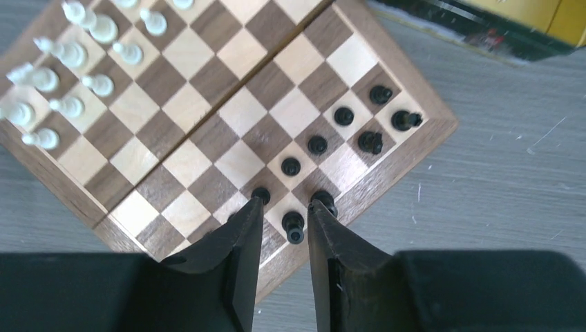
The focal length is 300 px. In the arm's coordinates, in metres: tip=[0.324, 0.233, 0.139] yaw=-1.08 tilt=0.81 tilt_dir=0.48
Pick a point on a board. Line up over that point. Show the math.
Board: pixel (238, 162)
Spot straight below the gripper: (283, 183)
Error right in the image ≈ -0.036 m
Error up in the image ≈ 0.017 m
Image right, in the arm's axes = (cos(yaw), sin(yaw)) = (cos(-1.08), sin(-1.08)) = (0.471, -0.882)
Image up, in the arm's axes = (-sin(yaw), cos(yaw)) = (0.882, 0.471)
Move = error right * image right + error up * image up = -0.036 * (0.471, -0.882) + 0.017 * (0.882, 0.471) = (-0.002, 0.040) m
Target = tip + move = (0.324, 0.233) + (-0.002, 0.040) = (0.322, 0.273) m
Length of the move = sqrt((-0.002)^2 + 0.040^2) = 0.040 m
Lined up before the move (within 0.02 m)? 0.040 >= 0.02, so no
